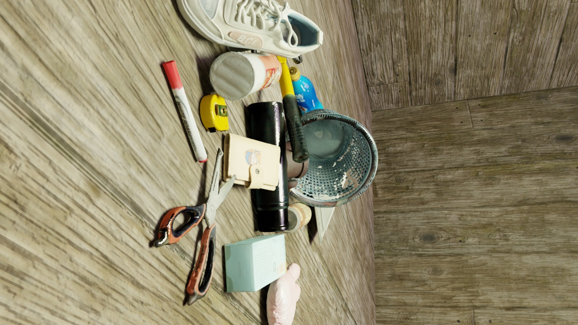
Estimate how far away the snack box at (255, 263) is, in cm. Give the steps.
Opposite edges: (224, 264), (286, 264)
True size parallel to the image plane ≈ 10.7 cm
Size in pixels = 286 − 224 = 62 px
Focal length ≈ 410 px
Depth = focal length × true size / size in pixels = 410 × 10.7 / 62 = 70.8 cm
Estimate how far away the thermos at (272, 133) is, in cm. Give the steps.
Opposite edges: (265, 101), (271, 231)
True size parallel to the image plane ≈ 25.3 cm
Size in pixels = √((271 − 265)² + (231 − 101)²) = 130 px
Depth = focal length × true size / size in pixels = 410 × 25.3 / 130 = 79.8 cm
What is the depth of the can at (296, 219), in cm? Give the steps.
Opposite edges: (294, 202), (294, 231)
True size parallel to the image plane ≈ 6.4 cm
Size in pixels = 231 − 202 = 29 px
Depth = focal length × true size / size in pixels = 410 × 6.4 / 29 = 90.5 cm
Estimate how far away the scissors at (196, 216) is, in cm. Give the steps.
Opposite edges: (223, 151), (186, 303)
True size parallel to the image plane ≈ 21.6 cm
Size in pixels = √((223 − 186)² + (303 − 151)²) = 156 px
Depth = focal length × true size / size in pixels = 410 × 21.6 / 156 = 56.8 cm
